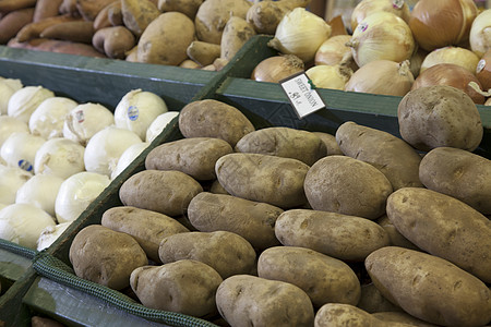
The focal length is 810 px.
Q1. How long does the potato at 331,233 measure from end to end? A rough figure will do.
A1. 12 cm

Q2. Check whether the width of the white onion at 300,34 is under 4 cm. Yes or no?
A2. no

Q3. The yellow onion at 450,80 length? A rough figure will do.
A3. 8 cm

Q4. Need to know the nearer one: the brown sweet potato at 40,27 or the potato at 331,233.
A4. the potato

